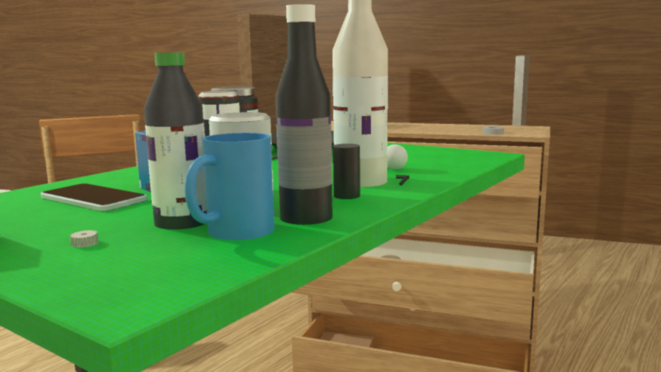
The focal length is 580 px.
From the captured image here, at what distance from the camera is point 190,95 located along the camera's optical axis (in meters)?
0.61

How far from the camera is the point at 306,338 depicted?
1.98 meters

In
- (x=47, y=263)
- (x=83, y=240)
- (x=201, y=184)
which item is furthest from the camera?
(x=201, y=184)

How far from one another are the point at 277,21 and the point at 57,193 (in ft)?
7.21

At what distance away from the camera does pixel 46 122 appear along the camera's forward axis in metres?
2.54

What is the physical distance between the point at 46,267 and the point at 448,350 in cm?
181.9

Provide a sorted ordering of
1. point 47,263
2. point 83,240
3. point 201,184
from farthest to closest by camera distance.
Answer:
1. point 201,184
2. point 83,240
3. point 47,263

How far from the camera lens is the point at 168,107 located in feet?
1.96

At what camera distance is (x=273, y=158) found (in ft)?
3.36

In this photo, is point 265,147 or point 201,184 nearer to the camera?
point 265,147

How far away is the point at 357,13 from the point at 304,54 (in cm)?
20.3

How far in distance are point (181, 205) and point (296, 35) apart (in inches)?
8.51

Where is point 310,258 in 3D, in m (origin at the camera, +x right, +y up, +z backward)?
(-0.019, -0.068, -0.545)

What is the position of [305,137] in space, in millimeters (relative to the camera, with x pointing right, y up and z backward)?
(-27, 51, -612)

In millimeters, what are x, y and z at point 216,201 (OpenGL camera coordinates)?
(-114, -15, -582)

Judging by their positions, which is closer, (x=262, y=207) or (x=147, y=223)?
(x=262, y=207)

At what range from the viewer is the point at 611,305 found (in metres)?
2.58

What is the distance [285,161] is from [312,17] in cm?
15.3

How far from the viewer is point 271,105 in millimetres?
2848

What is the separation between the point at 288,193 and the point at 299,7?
194 millimetres

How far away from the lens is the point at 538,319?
246.3 cm

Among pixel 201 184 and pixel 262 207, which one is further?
pixel 201 184

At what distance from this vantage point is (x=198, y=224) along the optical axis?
0.63 metres
